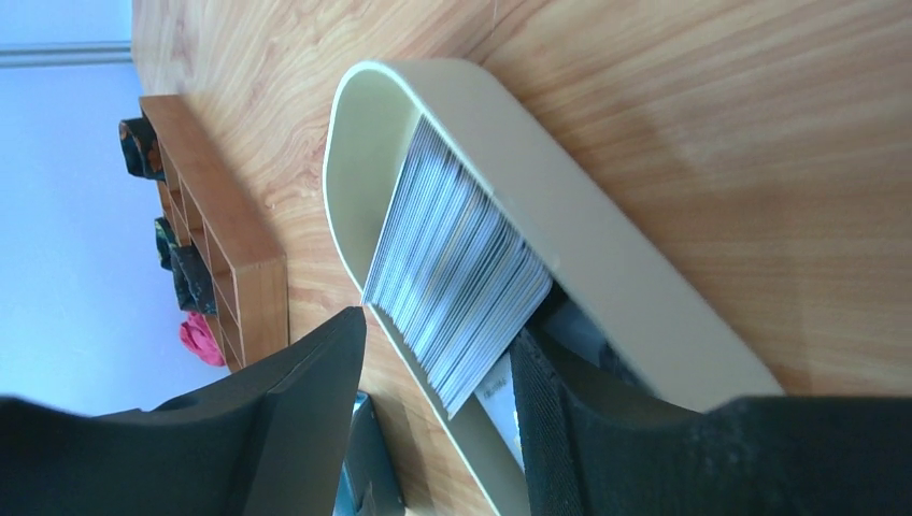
So if I just push forward from here, do I pass within 2 centimeters of the credit cards at pixel 457,290? Write 1 for yes and 0 for no. -> 1
Left or right: which way must the jaws travel to line up with the cream oval tray at pixel 602,246? -> right
How far forward, along the gripper's axis, is the credit cards at pixel 457,290 from the tips of the jaws? -> ~0.7 centimeters
